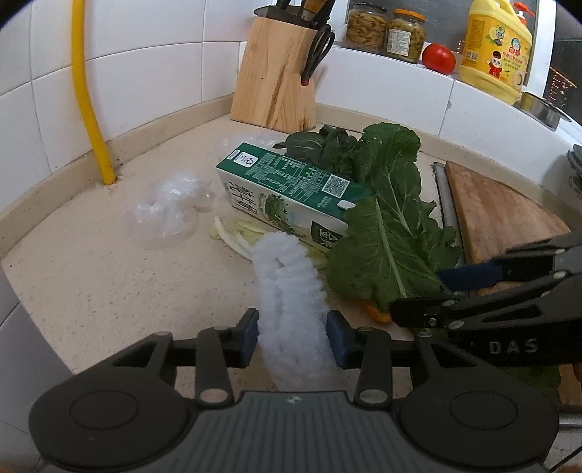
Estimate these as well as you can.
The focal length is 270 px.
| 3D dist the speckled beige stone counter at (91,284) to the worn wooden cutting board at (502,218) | 18.0 inches. |
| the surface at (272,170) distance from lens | 8.5 inches. |
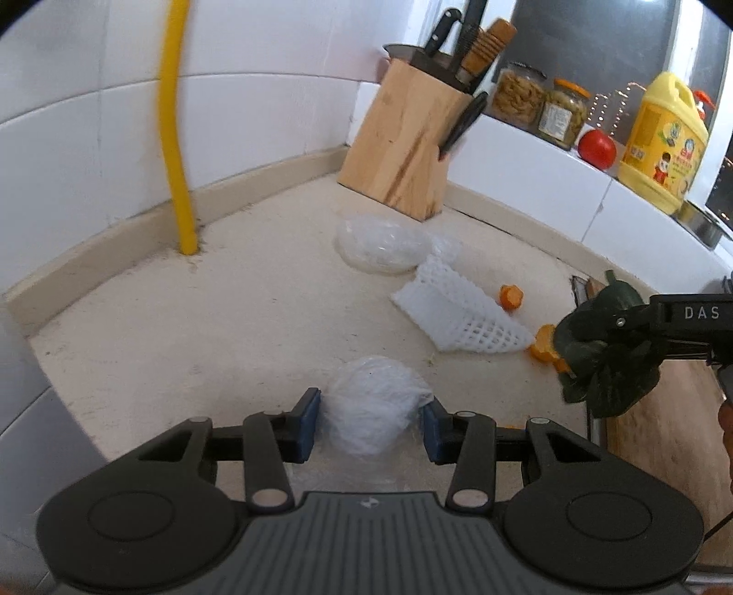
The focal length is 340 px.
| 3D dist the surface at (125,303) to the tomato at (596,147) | 25.4 inches. |
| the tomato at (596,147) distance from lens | 16.0 inches. |
